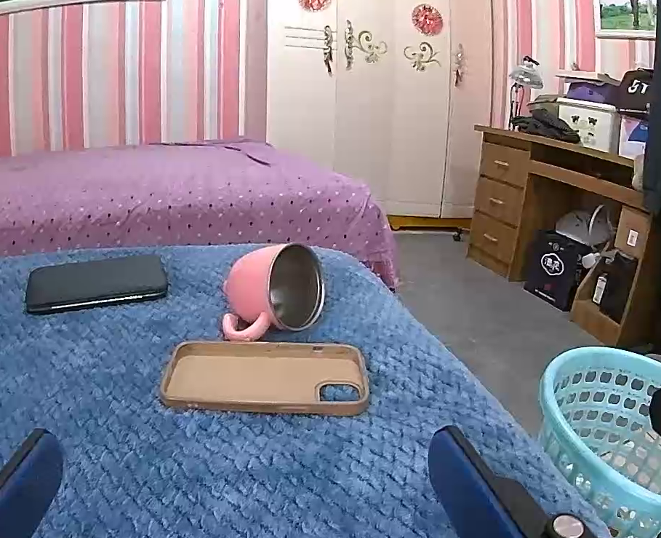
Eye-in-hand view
- depth at the blue blanket at (x=97, y=499): 19.3 centimeters
- the black phone at (x=97, y=282) vs the tan phone case at (x=264, y=387) closest: the tan phone case
- lens-to-spot at pixel (x=329, y=116) distance: 249.3 centimeters
